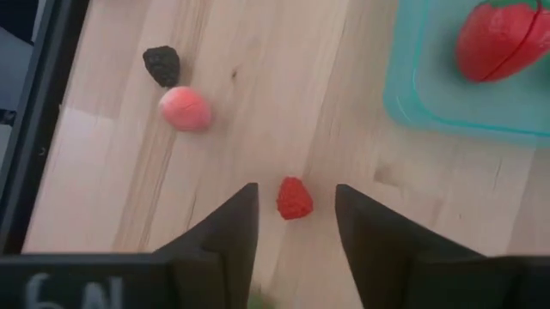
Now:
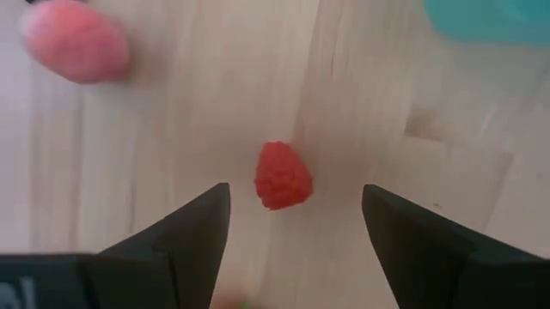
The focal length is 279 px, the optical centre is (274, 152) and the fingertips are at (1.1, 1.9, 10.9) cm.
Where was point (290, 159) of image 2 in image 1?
[300, 188]
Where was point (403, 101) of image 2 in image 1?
[373, 159]
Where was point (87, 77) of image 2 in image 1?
[188, 128]
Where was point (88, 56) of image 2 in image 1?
[192, 117]
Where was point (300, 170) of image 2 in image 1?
[306, 196]
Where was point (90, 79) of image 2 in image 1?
[189, 129]
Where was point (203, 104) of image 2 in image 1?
[248, 149]
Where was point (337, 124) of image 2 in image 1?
[331, 169]
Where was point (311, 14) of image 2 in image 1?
[319, 102]
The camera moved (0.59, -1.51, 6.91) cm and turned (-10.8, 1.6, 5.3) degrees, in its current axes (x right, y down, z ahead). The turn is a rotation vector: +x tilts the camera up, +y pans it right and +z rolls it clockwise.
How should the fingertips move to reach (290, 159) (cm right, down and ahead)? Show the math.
In image 1: (300, 188)
Lens distortion: small
With the camera's turn undone = (300, 188) rotated by (10.8, -1.6, -5.3) degrees = (293, 133)
Disparity in y = 133 − 159 = -26 px
Pixels from centre = 133 − 152 = -19 px
Depth = (focal length × move down − pixels from centre × move ahead) ÷ disparity = (279 × (-1.51) − (-19) × 6.91) ÷ (-26) = (-421.29 − (-131.29)) ÷ (-26) = -290 ÷ (-26) = 11.2 cm
Right of the camera = (x − centre x) × depth ÷ focal length = (290 − 274) × 11.2 ÷ 279 = 0.6 cm
Down from the camera = (y − centre y) × depth ÷ focal length = (159 − 152) × 11.2 ÷ 279 = 0.3 cm
Offset = (right, down, depth) − fingertips = (0.6, 0.3, 11.2) − (1.1, 1.9, 10.9) = (-0.5, -1.6, 0.3) cm
Would the fingertips close on that exact spot? maybe
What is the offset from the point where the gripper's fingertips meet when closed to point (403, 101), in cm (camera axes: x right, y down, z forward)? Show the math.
In image 1: (373, 159)
Lens distortion: small
With the camera's turn undone = (373, 159) rotated by (10.8, -1.6, -5.3) degrees = (364, 97)
Disparity in x = 364 − 403 = -39 px
Pixels from centre = 364 − 274 = 90 px
Depth = (focal length × move right − pixels from centre × move ahead) ÷ disparity = (279 × 0.59 − 90 × 6.91) ÷ (-39) = (164.61 − 621.9) ÷ (-39) = -457.29 ÷ (-39) = 11.7 cm
Right of the camera = (x − centre x) × depth ÷ focal length = (403 − 274) × 11.7 ÷ 279 = 5.4 cm
Down from the camera = (y − centre y) × depth ÷ focal length = (101 − 152) × 11.7 ÷ 279 = -2.1 cm
Offset = (right, down, depth) − fingertips = (5.4, -2.1, 11.7) − (1.1, 1.9, 10.9) = (4.3, -4.0, 0.8) cm
Would the fingertips close on that exact spot? no
